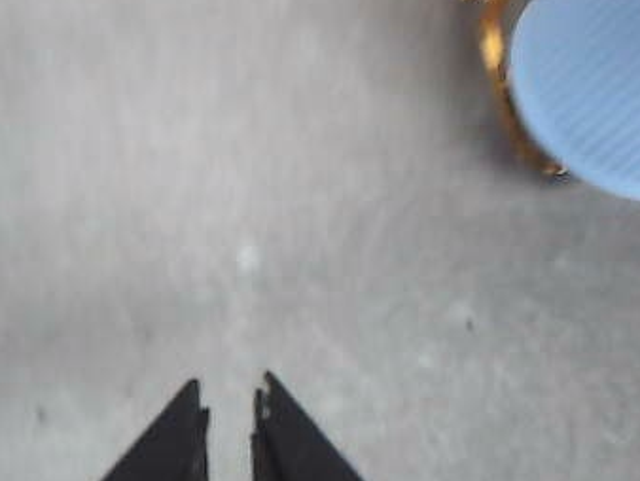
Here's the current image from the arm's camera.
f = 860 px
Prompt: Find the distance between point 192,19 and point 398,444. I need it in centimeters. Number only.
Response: 17.1

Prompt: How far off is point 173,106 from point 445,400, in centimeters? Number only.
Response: 14.1

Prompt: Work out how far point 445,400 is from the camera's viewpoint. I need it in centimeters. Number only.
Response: 29.9

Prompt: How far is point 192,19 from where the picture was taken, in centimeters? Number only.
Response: 32.2

